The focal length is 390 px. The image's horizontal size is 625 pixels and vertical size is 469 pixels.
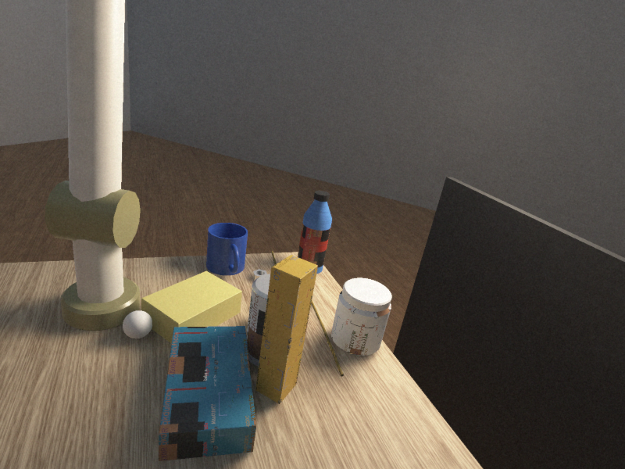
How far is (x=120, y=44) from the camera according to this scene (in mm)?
489

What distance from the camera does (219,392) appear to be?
0.46 meters

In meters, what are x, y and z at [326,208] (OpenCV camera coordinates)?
(0.027, -0.052, 0.784)

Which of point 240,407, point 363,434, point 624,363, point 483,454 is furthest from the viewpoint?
point 483,454

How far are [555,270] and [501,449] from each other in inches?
16.46

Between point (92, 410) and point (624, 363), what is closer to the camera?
point (92, 410)

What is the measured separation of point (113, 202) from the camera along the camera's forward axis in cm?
51.9

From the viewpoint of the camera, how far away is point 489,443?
880mm

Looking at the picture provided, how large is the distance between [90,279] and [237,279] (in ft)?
0.87

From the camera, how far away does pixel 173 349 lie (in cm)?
50.7

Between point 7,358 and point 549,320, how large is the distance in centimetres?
87.3

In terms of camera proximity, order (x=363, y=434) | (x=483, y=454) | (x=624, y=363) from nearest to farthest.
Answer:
(x=363, y=434) → (x=624, y=363) → (x=483, y=454)

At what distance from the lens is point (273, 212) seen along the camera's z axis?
292.8 centimetres

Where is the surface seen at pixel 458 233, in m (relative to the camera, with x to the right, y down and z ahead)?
(0.354, -0.003, 0.957)

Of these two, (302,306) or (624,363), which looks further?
(624,363)

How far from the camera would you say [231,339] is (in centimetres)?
54.2

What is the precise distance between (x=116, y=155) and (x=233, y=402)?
1.145ft

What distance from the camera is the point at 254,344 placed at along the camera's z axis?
54.4 centimetres

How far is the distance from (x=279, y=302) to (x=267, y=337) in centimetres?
5.5

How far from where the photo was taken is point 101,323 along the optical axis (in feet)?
1.87

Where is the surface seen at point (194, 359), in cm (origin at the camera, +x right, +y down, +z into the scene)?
(-14.8, 15.8, 49.7)

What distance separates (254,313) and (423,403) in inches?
10.46
